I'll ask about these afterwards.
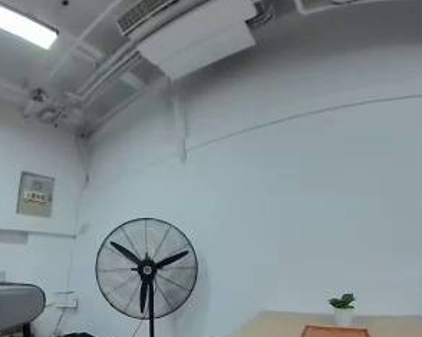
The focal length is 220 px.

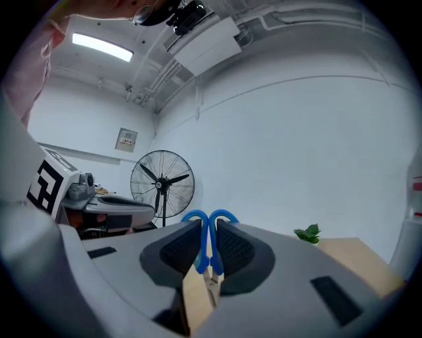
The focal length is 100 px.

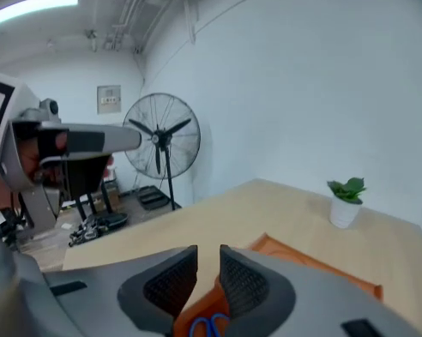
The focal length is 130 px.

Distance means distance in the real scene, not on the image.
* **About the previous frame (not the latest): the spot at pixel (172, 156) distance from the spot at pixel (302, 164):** 1.14 m
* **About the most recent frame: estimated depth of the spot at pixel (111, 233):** 1.18 m
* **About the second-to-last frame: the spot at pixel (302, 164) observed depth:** 0.54 m
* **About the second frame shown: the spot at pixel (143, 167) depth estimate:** 0.95 m
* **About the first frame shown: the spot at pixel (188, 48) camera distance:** 1.82 m
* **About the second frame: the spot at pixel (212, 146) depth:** 1.08 m
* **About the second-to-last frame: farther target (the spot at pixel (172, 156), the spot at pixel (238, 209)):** the spot at pixel (172, 156)
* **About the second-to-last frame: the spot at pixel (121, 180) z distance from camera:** 1.74 m
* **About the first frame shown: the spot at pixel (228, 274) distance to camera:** 1.38 m
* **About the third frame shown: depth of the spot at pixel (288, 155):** 0.64 m
